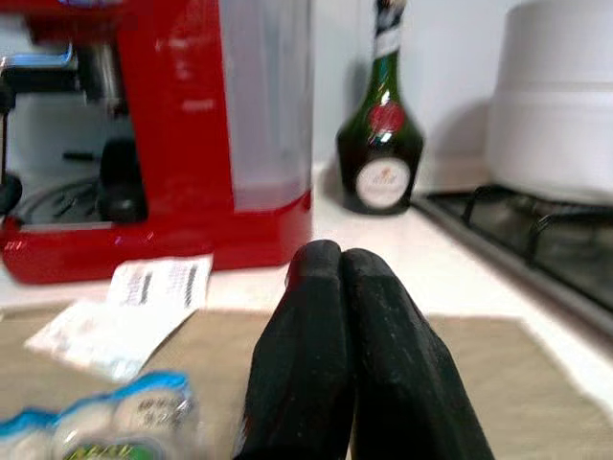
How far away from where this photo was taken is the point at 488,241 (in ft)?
1.170

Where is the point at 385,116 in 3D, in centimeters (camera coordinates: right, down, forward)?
(8.3, -11.7, 41.4)

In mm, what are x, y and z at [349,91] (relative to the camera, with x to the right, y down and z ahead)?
(53, -172, 496)

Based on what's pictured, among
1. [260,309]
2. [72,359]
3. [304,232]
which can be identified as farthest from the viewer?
[304,232]

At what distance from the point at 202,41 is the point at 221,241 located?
14.4cm

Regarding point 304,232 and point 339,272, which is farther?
point 304,232

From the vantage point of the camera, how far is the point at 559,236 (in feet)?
1.171

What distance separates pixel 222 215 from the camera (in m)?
0.301

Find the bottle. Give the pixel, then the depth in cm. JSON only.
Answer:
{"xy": [382, 144], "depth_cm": 41.5}

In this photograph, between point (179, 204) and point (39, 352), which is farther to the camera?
point (179, 204)

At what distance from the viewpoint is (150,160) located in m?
0.280

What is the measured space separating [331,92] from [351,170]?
0.423 ft

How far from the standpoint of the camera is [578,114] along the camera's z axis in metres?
0.321

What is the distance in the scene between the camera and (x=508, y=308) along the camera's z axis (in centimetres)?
26.5

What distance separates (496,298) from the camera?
277mm

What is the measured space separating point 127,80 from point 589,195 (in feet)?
1.241

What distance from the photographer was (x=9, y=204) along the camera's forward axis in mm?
317

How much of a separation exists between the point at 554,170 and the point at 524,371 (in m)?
0.214
